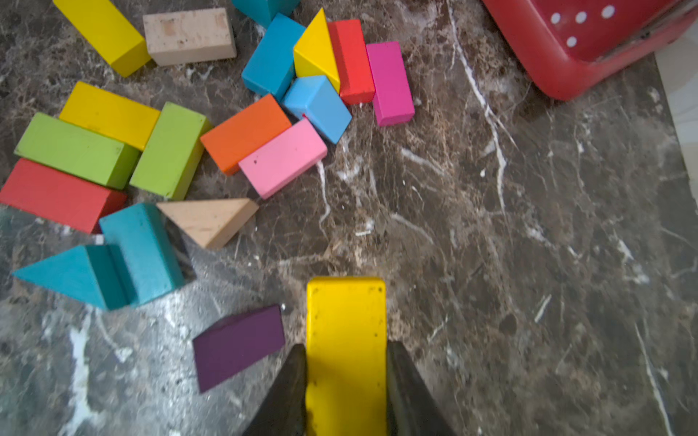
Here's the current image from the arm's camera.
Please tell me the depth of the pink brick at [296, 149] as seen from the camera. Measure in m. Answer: 0.183 m
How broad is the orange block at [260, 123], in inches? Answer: 1.1 in
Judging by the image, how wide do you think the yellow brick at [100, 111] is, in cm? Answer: 2.8 cm
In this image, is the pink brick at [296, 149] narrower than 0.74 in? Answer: no
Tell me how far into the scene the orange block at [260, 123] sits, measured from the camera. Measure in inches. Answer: 7.2 in
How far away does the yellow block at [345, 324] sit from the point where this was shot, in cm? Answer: 8.6 cm
